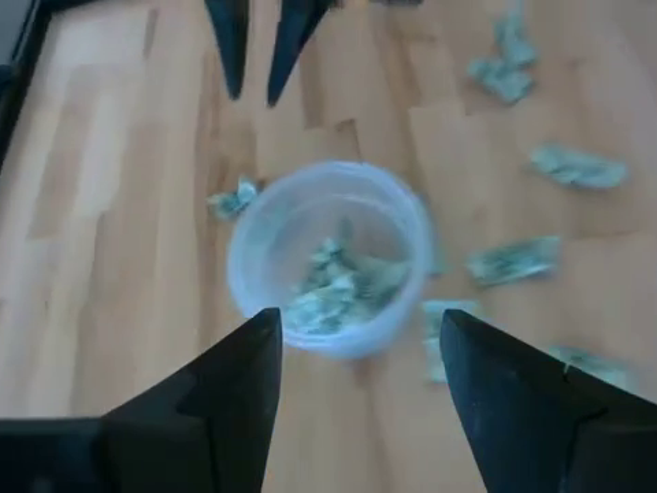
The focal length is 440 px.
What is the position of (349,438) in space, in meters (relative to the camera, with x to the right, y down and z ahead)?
(0.013, 0.115, 0.264)

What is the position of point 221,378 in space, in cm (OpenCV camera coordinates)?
(-1.7, 2.1, 6.9)

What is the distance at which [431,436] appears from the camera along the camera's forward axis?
256 mm

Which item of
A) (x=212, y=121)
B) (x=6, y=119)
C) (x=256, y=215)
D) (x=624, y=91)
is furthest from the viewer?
(x=6, y=119)

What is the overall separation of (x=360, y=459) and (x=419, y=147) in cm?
22.8

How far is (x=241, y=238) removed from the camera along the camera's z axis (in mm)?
242

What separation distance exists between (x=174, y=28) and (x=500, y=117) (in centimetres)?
36.0

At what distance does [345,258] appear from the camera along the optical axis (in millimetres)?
284

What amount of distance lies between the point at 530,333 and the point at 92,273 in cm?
32.9

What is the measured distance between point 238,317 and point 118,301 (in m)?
0.103

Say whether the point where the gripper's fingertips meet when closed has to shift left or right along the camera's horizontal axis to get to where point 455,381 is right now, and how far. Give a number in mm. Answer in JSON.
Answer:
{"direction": "right", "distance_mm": 19}

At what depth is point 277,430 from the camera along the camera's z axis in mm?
274

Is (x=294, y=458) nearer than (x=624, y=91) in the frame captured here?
Yes

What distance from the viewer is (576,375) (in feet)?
0.233

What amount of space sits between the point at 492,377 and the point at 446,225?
242 mm

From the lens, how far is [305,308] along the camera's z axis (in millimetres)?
264

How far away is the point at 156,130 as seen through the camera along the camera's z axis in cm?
41.7

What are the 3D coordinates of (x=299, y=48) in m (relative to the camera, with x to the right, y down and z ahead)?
(-0.017, -0.117, 0.262)

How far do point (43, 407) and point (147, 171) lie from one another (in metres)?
0.205

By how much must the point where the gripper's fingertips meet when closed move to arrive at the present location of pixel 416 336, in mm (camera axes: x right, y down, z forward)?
(47, 37, 173)

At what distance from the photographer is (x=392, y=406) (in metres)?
0.267

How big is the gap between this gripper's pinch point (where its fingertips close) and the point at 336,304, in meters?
0.151

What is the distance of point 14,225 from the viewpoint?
400 millimetres

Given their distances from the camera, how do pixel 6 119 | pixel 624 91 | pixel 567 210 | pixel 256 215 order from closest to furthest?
pixel 256 215 < pixel 567 210 < pixel 624 91 < pixel 6 119

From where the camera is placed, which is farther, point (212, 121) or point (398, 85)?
point (212, 121)

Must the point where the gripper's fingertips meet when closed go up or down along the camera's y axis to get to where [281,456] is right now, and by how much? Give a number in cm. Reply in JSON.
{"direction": "down", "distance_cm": 10.8}

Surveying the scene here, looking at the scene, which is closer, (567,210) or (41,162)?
(567,210)
